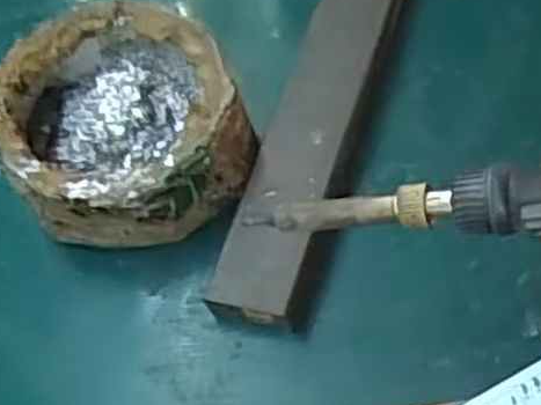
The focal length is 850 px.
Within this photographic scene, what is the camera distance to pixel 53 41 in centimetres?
32.6

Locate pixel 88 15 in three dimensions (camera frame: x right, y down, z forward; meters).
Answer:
(-0.063, -0.067, 0.326)

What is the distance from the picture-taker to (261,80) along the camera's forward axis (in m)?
0.35

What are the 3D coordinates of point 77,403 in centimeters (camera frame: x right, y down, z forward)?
(-6.3, 6.7, 29.5)

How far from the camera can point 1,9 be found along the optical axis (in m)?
0.39

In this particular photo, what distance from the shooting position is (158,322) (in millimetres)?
303

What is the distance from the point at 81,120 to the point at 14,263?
0.06m

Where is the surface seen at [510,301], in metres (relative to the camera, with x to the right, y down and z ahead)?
(0.082, 0.034, 0.282)

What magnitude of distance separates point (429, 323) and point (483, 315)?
0.02 meters

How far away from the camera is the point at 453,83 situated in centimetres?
33.6

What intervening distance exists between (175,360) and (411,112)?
12.9cm

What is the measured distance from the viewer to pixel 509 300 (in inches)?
11.14

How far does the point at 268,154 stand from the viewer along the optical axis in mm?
313

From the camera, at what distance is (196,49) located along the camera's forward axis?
1.027 ft

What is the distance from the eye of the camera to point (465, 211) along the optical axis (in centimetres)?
22.8
